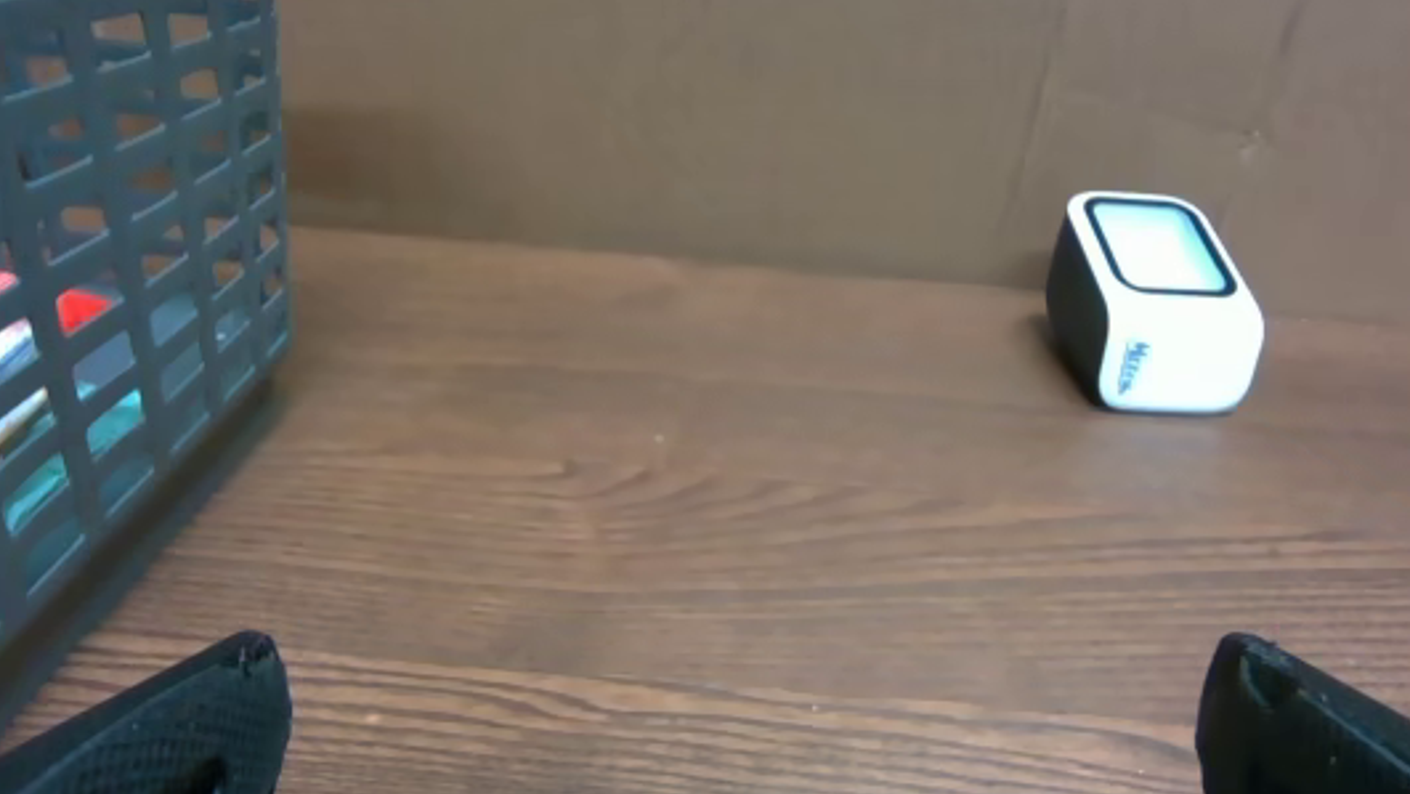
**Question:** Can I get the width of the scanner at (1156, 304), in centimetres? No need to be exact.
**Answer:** 11 centimetres

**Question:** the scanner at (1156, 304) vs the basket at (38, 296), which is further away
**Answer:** The scanner

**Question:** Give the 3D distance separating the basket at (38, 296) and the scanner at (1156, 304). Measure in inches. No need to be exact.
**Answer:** 19 inches

